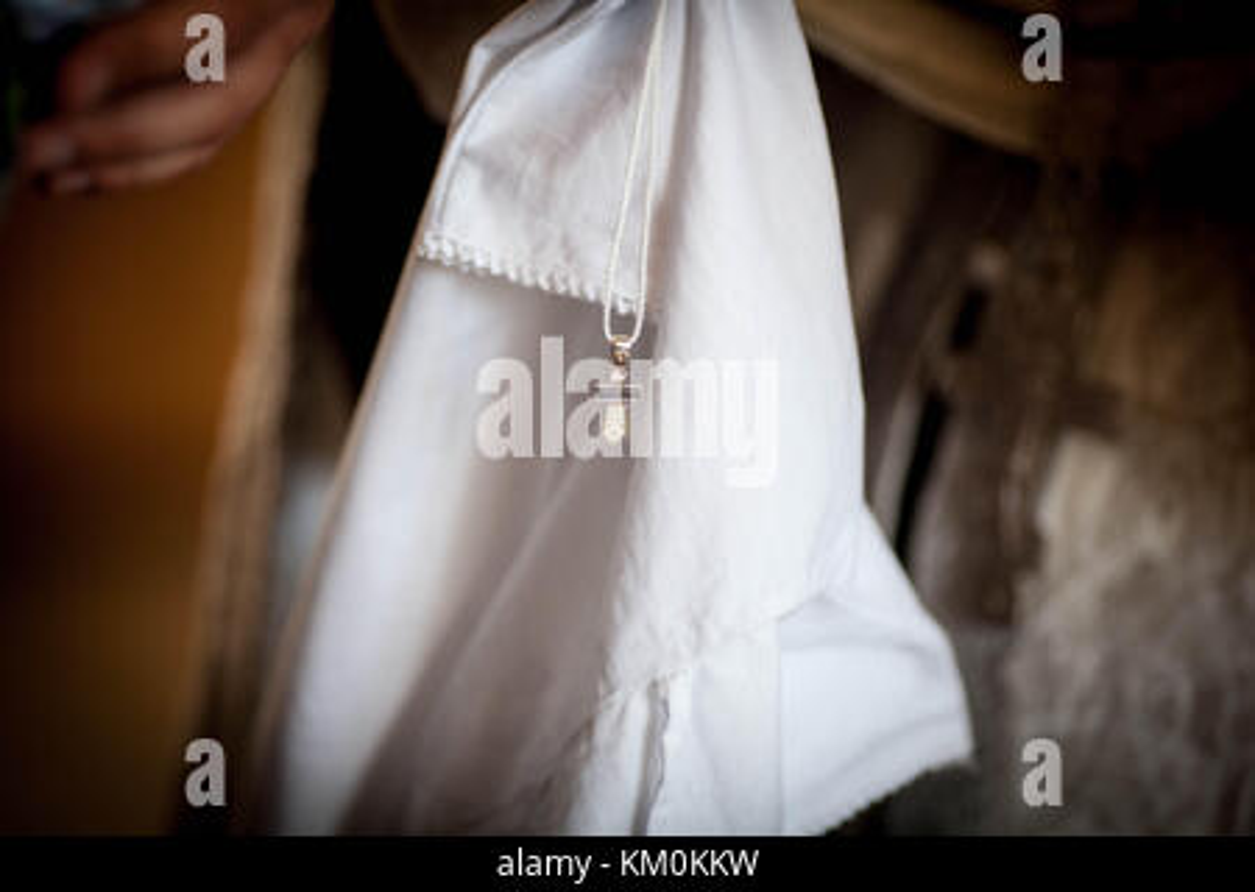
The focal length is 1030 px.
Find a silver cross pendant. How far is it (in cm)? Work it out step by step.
Pixel: (617, 394)
Edges: (614, 441), (620, 338)
Span in the image = √((620 - 614)² + (441 - 338)²) = 103 px
Actual span ≈ 2.9 cm
Depth = focal length · actual span / span in the image = 1030 · 2.9 / 103 = 29.0 cm
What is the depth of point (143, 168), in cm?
32.5
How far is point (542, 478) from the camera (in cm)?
35.4
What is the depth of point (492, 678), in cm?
35.4
